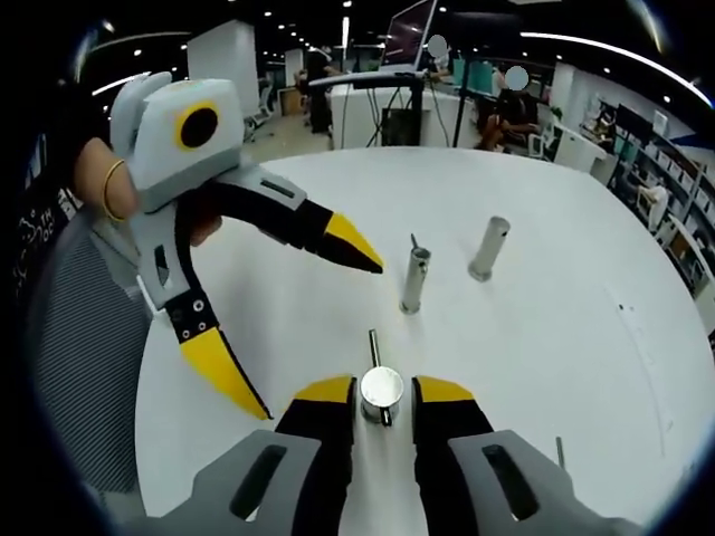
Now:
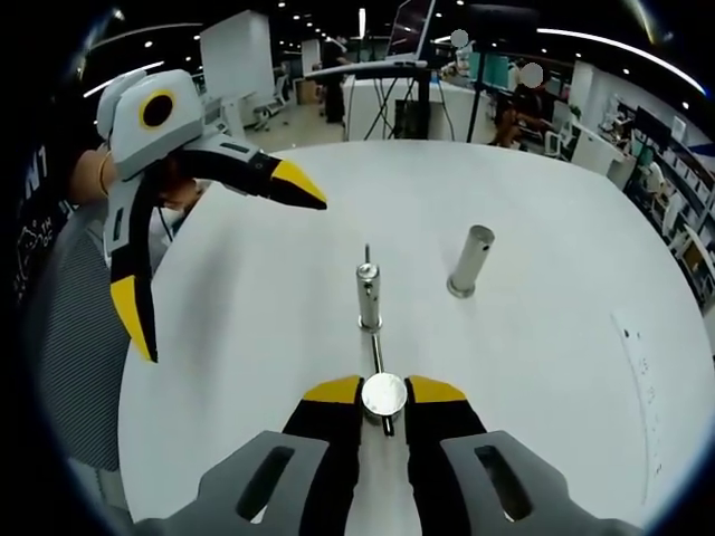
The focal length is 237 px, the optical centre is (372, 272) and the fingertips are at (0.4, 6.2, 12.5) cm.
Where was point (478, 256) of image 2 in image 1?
[497, 242]
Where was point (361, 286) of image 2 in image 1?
[414, 266]
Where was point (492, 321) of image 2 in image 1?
[509, 299]
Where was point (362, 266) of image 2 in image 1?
[415, 249]
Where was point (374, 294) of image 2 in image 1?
[425, 273]
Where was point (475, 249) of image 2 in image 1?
[495, 235]
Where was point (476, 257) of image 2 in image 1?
[495, 243]
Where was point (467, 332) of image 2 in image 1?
[491, 309]
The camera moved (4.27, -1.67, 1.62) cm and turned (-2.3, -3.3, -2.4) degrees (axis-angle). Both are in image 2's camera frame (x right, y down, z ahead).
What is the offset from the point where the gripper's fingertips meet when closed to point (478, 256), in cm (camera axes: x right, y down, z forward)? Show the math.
Match in image 1: (497, 242)
Lens distortion: too large to triangulate
Depth ≈ 16.1 cm
Right of the camera ≈ 7.7 cm
Down from the camera ≈ -1.2 cm
Offset = (right, down, depth) - fingertips = (7.7, -1.2, 16.1) - (0.4, 6.2, 12.5) = (7.3, -7.4, 3.6) cm
Is that point where the fingertips would close? no
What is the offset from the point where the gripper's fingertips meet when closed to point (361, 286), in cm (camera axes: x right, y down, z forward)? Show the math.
Match in image 1: (414, 266)
Lens distortion: small
Corrected for the turn = (414, 266) rotated by (2.3, 3.3, 2.4) degrees = (429, 258)
Shift in x = 429 - 361 = 68 px
Pixels from centre = 429 - 372 = 57 px
Depth = (focal length * move right - pixels from centre * move ahead) / shift = (237 * 4.27 - 57 * 1.62) / 68 = (1011.99 - 92.34) / 68 = 919.65 / 68 = 13.5 cm
Right of the camera = (x - centre x) * depth / focal length = (361 - 372) * 13.5 / 237 = -0.6 cm
Down from the camera = (y - centre y) * depth / focal length = (286 - 272) * 13.5 / 237 = 0.8 cm
Offset = (right, down, depth) - fingertips = (-0.6, 0.8, 13.5) - (0.4, 6.2, 12.5) = (-1.0, -5.4, 1.0) cm
Is that point where the fingertips would close? no
